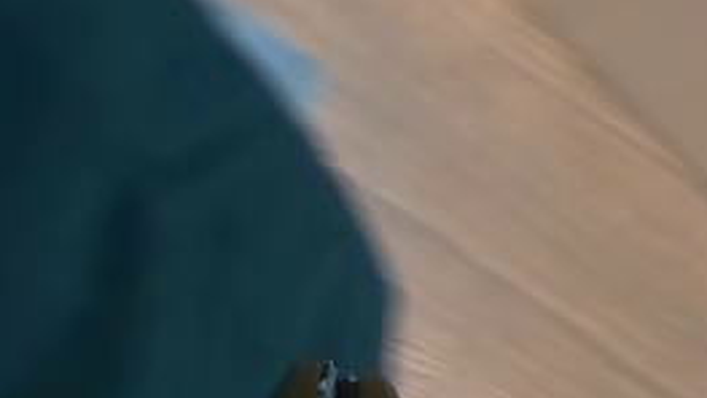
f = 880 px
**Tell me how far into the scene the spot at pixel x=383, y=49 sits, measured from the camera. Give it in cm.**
about 43.2 cm

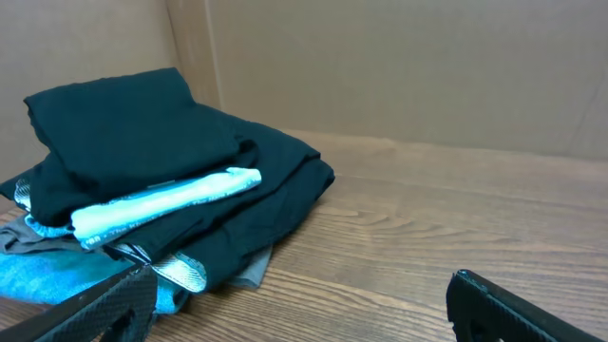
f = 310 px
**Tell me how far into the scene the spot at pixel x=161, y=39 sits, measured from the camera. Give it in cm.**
about 65.3 cm

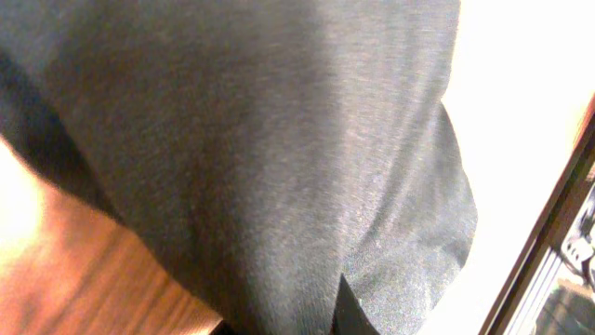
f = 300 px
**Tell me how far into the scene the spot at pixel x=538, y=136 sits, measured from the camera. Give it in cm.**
about 27.4 cm

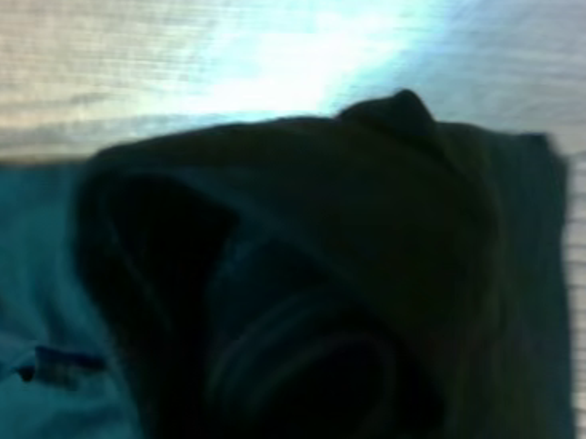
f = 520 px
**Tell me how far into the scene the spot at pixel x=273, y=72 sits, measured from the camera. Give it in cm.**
about 24.4 cm

